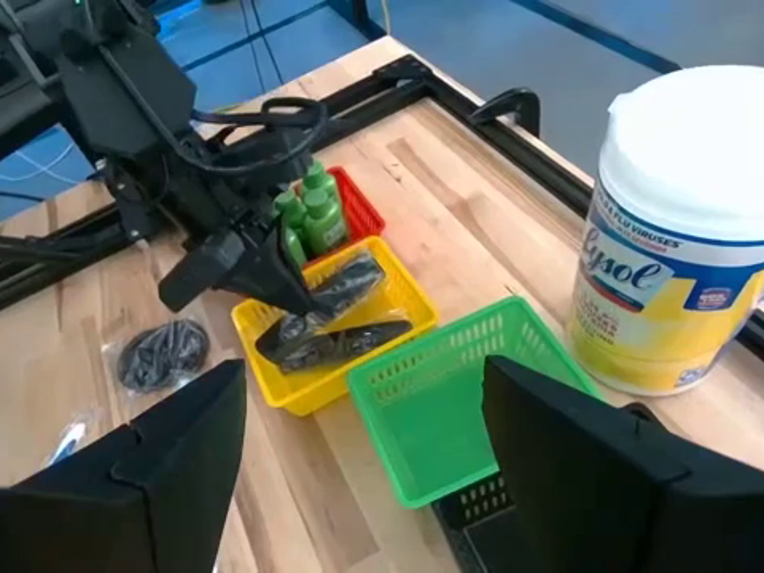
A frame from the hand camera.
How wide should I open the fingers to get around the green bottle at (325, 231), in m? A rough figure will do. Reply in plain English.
0.04 m
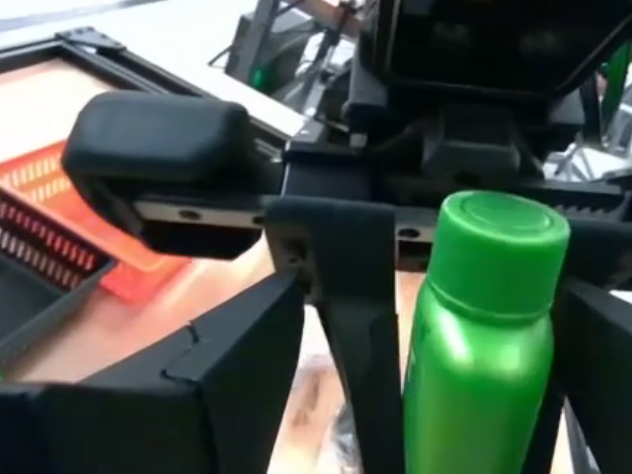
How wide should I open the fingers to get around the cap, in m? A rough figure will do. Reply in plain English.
0.02 m
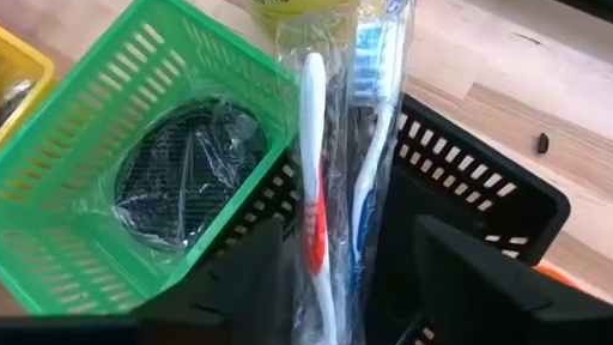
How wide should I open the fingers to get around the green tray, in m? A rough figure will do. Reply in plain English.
0.15 m
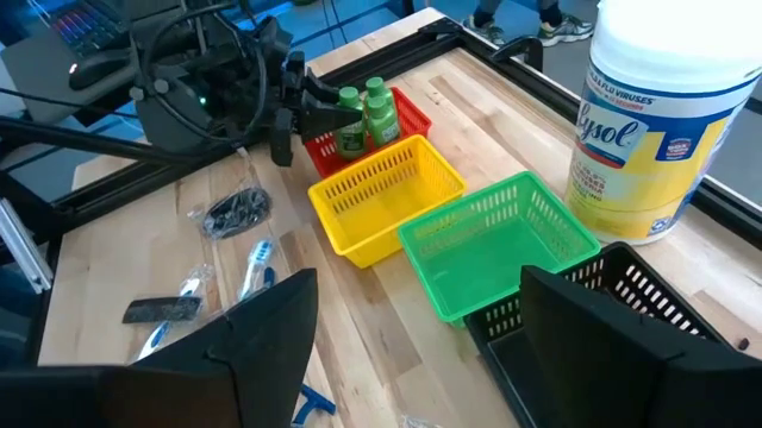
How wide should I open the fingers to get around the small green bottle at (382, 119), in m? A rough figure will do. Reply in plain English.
0.04 m
